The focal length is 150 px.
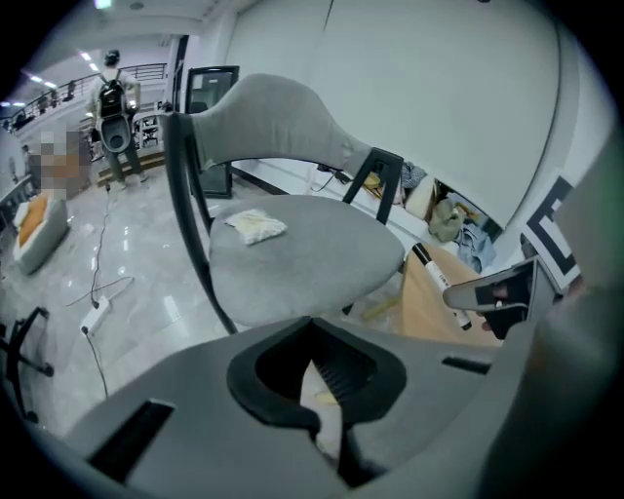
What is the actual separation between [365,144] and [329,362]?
529 mm

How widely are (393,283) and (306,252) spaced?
32.53 inches

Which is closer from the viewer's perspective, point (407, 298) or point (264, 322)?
point (264, 322)

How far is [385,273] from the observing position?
24.2 cm

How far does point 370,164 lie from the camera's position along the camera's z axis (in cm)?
40.5

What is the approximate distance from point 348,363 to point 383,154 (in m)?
0.480

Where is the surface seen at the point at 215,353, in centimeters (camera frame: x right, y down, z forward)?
(-4.6, 5.2, 5.6)

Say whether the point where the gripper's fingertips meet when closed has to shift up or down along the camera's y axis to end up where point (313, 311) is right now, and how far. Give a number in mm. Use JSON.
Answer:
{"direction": "down", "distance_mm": 26}

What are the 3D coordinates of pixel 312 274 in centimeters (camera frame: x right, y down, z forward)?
(0.2, 3.8, 20.3)

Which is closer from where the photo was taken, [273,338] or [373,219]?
[273,338]

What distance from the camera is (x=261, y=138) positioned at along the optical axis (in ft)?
1.178

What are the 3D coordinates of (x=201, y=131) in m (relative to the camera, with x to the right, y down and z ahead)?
(-0.198, -0.211, 0.190)

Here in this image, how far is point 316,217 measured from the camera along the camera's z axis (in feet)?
1.108

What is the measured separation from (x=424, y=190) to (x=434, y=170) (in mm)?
226

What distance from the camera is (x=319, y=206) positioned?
0.404 metres

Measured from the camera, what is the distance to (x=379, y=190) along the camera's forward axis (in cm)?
83.2

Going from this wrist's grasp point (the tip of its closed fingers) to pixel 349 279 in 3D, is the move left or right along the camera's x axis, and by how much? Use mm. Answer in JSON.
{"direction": "right", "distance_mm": 49}

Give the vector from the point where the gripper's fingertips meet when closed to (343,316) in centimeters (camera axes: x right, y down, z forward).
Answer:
(14.1, 26.1, 51.3)

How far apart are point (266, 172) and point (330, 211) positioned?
119.4cm

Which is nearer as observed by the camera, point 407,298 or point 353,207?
point 407,298

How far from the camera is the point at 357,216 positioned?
397mm

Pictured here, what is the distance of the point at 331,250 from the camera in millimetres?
251

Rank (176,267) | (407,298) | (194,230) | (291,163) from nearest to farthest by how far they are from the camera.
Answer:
(194,230) → (407,298) → (176,267) → (291,163)

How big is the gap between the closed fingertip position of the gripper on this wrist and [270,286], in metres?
0.090

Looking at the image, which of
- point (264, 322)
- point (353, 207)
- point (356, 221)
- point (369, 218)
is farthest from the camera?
point (353, 207)

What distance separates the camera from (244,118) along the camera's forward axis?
290 mm

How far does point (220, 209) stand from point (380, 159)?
1131 millimetres
